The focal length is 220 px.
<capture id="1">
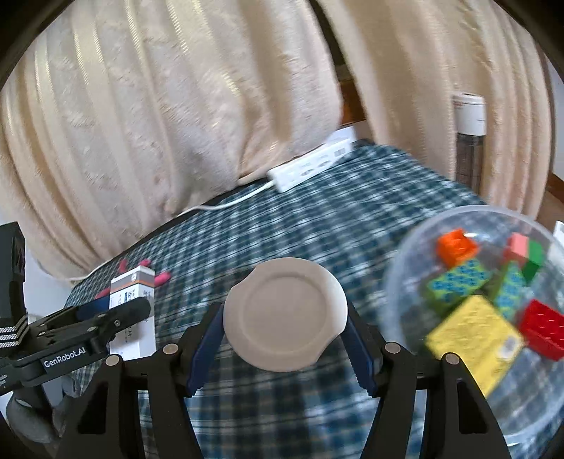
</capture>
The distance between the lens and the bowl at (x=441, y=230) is eighteen centimetres.
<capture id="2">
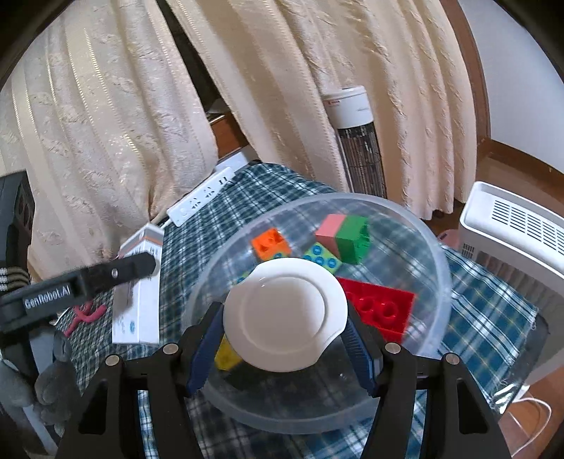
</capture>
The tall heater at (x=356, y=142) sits fifty centimetres from the camera.
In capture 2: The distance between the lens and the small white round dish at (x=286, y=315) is eleven centimetres.
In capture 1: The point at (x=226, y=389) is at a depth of sixteen centimetres.
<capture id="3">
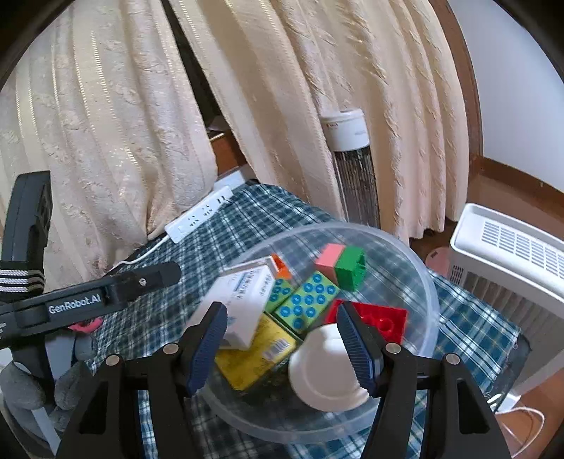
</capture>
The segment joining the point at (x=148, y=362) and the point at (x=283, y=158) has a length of fifty-six centimetres.
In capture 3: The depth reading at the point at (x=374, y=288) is twenty centimetres.
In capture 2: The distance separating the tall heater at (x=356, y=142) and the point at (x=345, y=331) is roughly fifty-four centimetres.
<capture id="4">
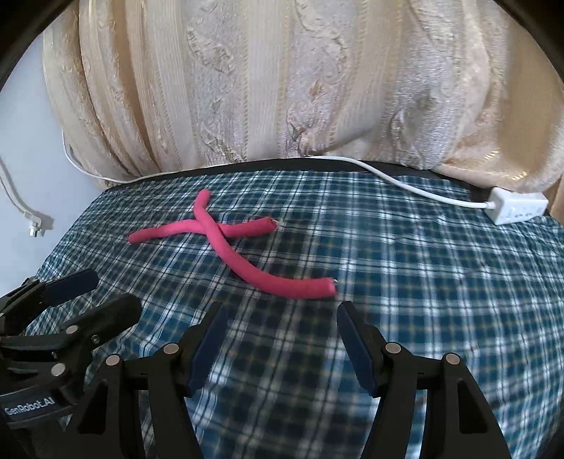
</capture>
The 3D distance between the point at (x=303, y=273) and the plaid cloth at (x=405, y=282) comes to nine centimetres.
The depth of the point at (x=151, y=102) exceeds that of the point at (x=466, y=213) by eight centimetres.
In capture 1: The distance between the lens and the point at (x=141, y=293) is sixteen centimetres.
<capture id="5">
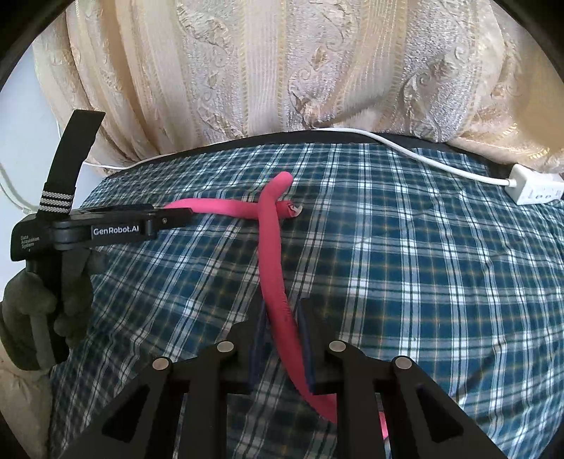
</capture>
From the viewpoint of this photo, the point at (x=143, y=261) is twenty centimetres away.
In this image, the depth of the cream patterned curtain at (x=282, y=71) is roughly twenty-two centimetres.
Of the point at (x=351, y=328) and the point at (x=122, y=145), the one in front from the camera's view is the point at (x=351, y=328).
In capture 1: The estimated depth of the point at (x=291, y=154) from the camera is thirty-seven centimetres.
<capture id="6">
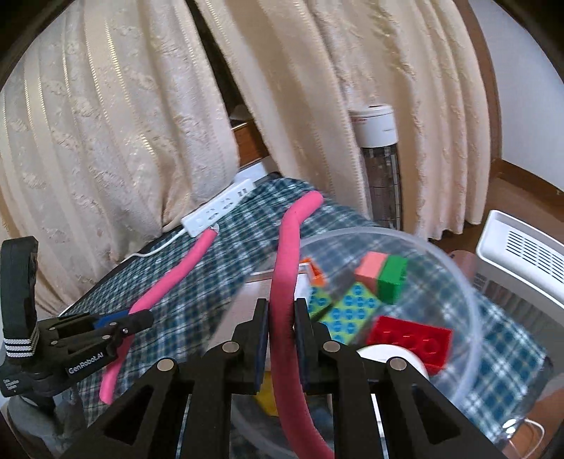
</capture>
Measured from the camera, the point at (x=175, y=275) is twenty centimetres away.
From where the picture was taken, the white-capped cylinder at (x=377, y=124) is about forty-one centimetres away.
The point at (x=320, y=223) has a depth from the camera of thirty-two centimetres.
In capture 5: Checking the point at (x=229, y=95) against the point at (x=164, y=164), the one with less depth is the point at (x=229, y=95).
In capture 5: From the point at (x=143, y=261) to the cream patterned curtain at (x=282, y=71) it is thirty centimetres.
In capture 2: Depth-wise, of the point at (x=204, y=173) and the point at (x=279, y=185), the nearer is the point at (x=279, y=185).
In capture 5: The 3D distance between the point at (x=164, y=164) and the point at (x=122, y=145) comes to sixteen centimetres.
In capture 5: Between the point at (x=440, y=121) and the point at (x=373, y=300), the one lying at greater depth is the point at (x=440, y=121).
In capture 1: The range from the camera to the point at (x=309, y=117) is thirty-two centimetres.
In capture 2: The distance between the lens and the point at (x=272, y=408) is thirteen centimetres.
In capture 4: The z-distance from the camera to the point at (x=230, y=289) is nineteen centimetres.
